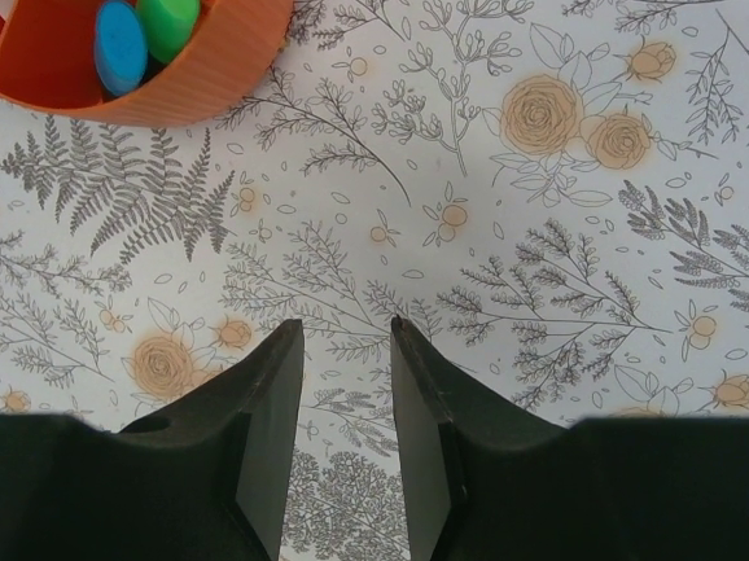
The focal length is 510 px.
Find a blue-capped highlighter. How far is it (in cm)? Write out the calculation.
Position in the image: (121, 48)
Endpoints: (95, 47), (147, 47)
Apparent size = 147 - 95 = 52 px
Actual size ≈ 1.6 cm
Distance = focal length · actual size / apparent size = 510 · 1.6 / 52 = 15.7 cm
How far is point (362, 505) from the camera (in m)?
0.31
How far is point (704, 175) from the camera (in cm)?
24.7
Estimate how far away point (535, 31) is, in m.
0.25
